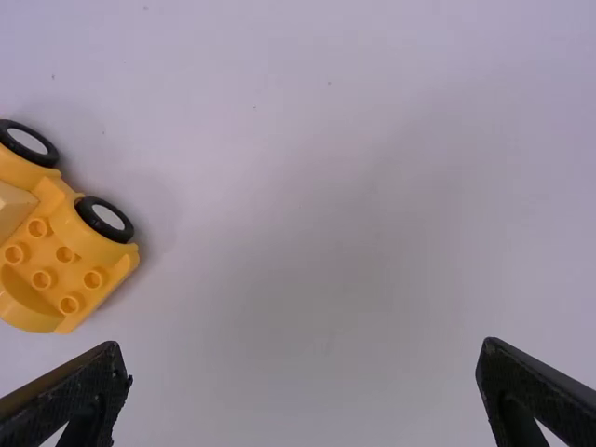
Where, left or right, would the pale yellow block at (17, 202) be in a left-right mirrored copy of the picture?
right
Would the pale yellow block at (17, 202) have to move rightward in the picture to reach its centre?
yes
